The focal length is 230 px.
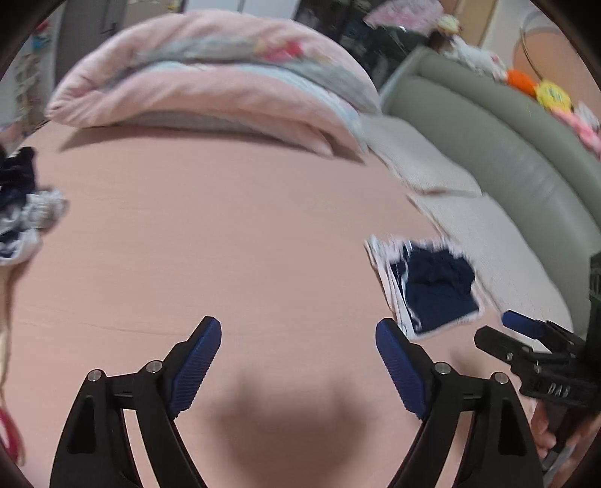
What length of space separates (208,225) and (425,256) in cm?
32.5

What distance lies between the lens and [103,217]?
253 mm

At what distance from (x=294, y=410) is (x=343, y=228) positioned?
27.8cm

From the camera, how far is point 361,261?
0.334m

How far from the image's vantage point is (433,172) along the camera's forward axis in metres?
0.589

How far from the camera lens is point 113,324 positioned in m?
0.180

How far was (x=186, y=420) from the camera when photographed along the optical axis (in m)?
0.151

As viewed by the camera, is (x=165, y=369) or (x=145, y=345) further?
(x=145, y=345)

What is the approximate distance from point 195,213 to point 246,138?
0.291m

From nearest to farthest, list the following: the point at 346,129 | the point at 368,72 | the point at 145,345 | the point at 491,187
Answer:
the point at 145,345
the point at 346,129
the point at 491,187
the point at 368,72

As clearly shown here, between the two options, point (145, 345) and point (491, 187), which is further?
point (491, 187)

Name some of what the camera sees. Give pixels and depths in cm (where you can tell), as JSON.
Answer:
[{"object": "folded pale pink garment", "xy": [387, 278], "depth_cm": 31.3}, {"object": "grey-green headboard", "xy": [507, 150]}, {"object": "rolled pink duvet", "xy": [210, 90], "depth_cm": 35.3}, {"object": "pink bed sheet", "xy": [225, 233], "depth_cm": 30.0}]

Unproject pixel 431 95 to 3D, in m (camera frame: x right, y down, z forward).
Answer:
(0.639, -0.765, 0.759)

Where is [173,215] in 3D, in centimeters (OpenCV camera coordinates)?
(-17.6, -5.8, 29.3)

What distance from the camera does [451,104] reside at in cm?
67.8

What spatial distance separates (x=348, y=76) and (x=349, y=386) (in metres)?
0.613

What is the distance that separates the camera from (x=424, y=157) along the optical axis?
2.145ft

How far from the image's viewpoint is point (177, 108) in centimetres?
38.5
